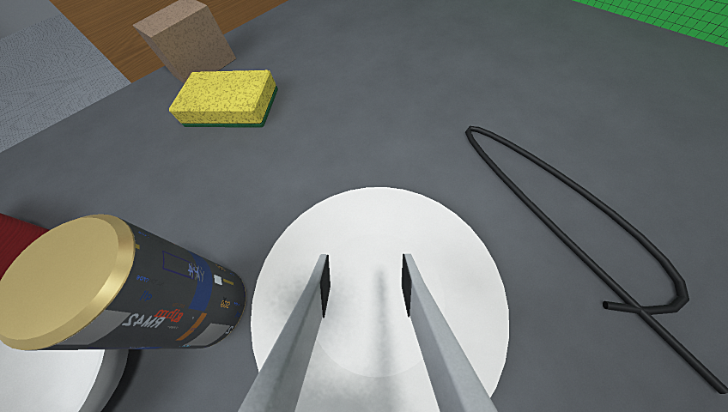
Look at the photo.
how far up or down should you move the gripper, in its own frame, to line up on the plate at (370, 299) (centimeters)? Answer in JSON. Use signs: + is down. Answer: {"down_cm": 6.1}
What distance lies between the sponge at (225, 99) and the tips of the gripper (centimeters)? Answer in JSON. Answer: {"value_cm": 29.4}
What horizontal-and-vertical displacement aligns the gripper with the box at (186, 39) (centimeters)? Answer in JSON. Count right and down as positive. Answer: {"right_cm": -23.8, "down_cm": -17.5}
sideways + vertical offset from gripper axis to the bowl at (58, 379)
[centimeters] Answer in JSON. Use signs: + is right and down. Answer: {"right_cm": -24.9, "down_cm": 11.9}
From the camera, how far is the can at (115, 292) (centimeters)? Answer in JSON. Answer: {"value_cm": 12.2}
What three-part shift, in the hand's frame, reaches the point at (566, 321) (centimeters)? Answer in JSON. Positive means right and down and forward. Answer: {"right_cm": 15.3, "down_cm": 6.4, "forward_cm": 2.7}
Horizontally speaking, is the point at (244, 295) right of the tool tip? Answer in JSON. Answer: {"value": false}
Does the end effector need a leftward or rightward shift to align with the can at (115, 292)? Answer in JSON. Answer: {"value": "left"}
